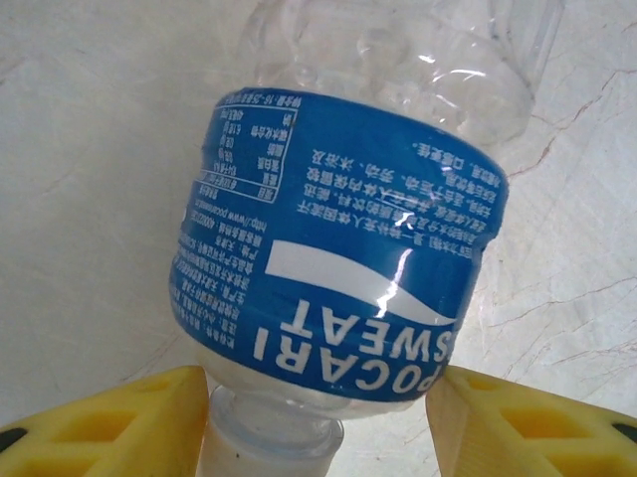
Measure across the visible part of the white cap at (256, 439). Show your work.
Real span ≈ 2.8 cm
Opposite edges: (206, 430), (333, 453)
Span in pixels = √((333 − 206)² + (453 − 430)²) = 129 px
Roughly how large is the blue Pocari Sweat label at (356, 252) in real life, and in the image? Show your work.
Real span ≈ 5.3 cm
Opposite edges: (189, 203), (473, 287)
Span in pixels = √((473 − 189)² + (287 − 203)²) = 296 px
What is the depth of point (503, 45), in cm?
13.6
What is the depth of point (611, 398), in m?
0.16
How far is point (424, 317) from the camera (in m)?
0.06
